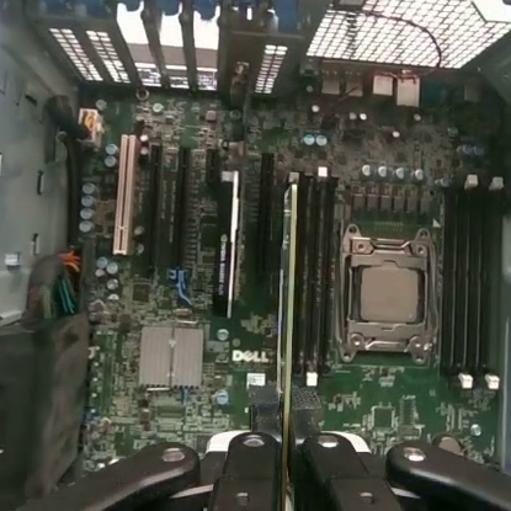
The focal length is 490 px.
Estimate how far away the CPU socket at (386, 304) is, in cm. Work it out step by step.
Physical span ≈ 8.3 cm
Edge pixels: (385, 351), (389, 239)
Span in pixels = √((389 - 385)² + (351 - 239)²) = 112 px
Depth = focal length × physical span / span in pixels = 490 × 8.3 / 112 = 36.3 cm
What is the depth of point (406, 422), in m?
0.36
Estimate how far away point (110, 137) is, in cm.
36.2
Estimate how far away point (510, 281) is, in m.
0.37
